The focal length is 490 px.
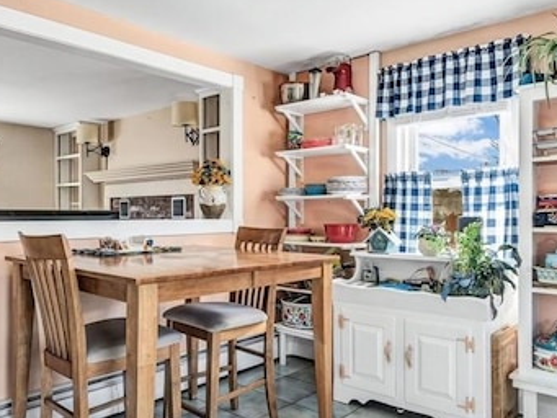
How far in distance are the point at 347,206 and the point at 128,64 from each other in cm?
182

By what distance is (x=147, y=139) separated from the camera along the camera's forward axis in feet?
18.0

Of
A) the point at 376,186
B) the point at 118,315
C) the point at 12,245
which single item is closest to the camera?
the point at 12,245

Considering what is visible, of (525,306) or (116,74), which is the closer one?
(525,306)

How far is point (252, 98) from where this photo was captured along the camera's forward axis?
3.70m

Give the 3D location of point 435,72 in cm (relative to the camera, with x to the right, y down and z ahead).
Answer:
(99, -86, 316)

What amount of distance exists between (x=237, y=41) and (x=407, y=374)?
229cm

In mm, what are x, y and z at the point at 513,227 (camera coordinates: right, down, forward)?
(1358, 112, 2869)

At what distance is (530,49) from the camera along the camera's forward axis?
249 centimetres

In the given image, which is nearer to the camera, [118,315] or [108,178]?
[118,315]

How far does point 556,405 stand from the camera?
8.59 feet

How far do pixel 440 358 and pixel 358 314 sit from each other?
1.69ft

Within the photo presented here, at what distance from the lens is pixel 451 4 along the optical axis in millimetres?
2679

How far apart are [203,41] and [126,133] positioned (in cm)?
287

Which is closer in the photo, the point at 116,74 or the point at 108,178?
the point at 116,74

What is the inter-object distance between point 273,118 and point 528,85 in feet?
6.22

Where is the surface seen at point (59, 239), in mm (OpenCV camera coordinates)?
(-758, 105, 1664)

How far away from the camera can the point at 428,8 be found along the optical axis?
2.74 metres

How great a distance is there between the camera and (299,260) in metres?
2.18

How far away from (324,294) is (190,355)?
0.91 metres

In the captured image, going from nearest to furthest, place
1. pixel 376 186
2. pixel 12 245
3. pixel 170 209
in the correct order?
pixel 12 245 < pixel 376 186 < pixel 170 209

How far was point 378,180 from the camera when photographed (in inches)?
136

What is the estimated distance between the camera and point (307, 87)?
12.4ft
